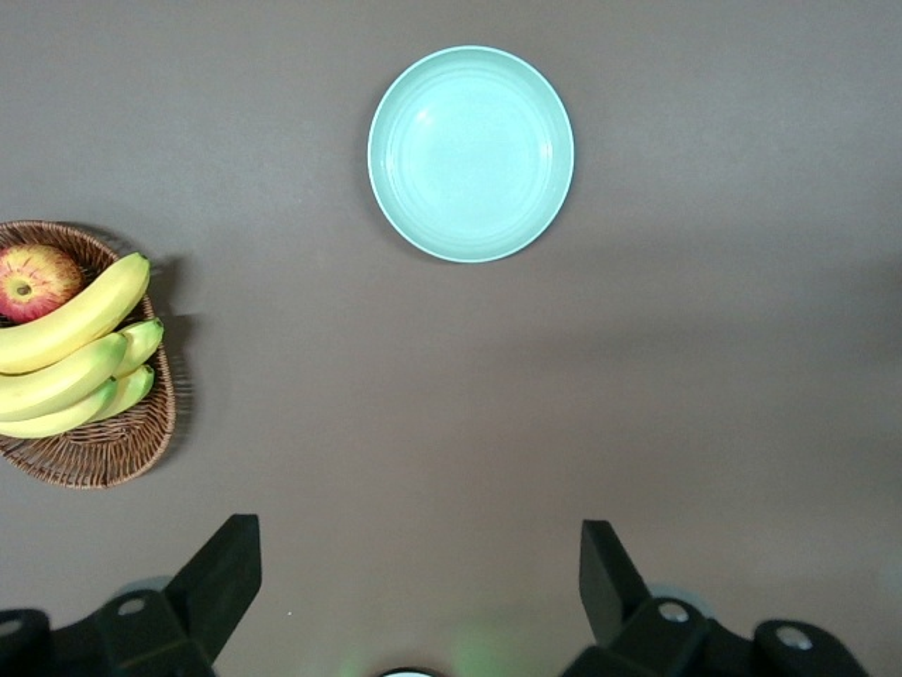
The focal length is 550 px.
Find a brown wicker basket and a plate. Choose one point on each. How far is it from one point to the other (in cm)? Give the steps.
Brown wicker basket: pixel (107, 452), depth ~ 59.0 cm
Plate: pixel (471, 134), depth ~ 53.7 cm
Difference across the image ~ 51.0 cm
Depth difference = 59.0 - 53.7 = 5.3 cm
Straight-line distance = sqrt(difference across the image**2 + depth difference**2) = sqrt(51.0**2 + 5.3**2) = 51.3 cm
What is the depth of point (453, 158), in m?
0.541
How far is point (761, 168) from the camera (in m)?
0.563
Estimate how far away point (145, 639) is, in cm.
9.6
